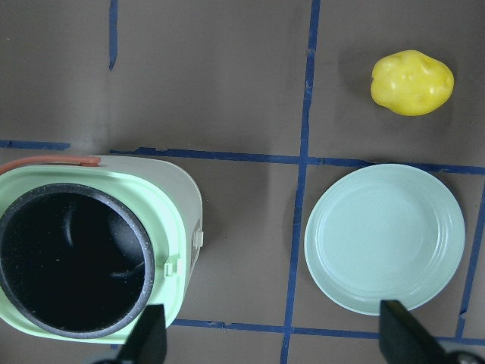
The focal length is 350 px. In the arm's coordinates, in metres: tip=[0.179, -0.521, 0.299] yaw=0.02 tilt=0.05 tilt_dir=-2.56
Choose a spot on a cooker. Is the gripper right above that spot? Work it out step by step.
Cooker: at (175, 220)
Where the gripper would land: (263, 198)
Error right in the image: about -0.077 m
Error up in the image: about 0.011 m, ignoring height (the point only appears below the landing spot because of the viewpoint)
Image right, in the arm's axes = (cos(yaw), sin(yaw)) = (cos(0.02), sin(0.02)) = (1.000, 0.020)
Image up, in the arm's axes = (-sin(yaw), cos(yaw)) = (-0.020, 1.000)
Move = error right * image right + error up * image up = -0.077 * (1.000, 0.020) + 0.011 * (-0.020, 1.000) = (-0.077, 0.009) m
Target = tip + move = (0.179, -0.521) + (-0.077, 0.009) = (0.102, -0.512) m
Length of the move = sqrt((-0.077)^2 + 0.009^2) = 0.078 m
Lined up (within 0.02 m)? 0.078 >= 0.02, so no
